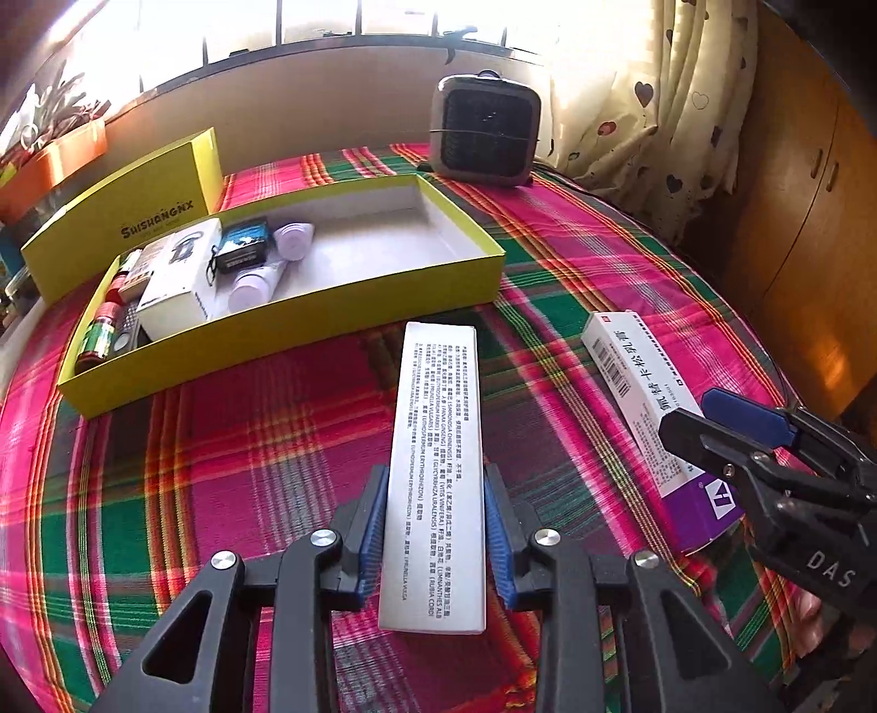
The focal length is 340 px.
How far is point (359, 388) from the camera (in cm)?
15.4
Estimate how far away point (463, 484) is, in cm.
10.6
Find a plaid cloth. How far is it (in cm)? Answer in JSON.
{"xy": [220, 439], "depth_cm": 13.1}
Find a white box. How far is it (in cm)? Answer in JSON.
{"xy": [176, 286], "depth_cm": 14.4}
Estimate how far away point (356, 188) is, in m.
0.24
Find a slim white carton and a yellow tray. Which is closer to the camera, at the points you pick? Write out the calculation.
Slim white carton: pixel (436, 472), depth ≈ 10.8 cm
Yellow tray: pixel (307, 324), depth ≈ 15.5 cm
Depths: 10.8 < 15.5
Closer to the camera: slim white carton
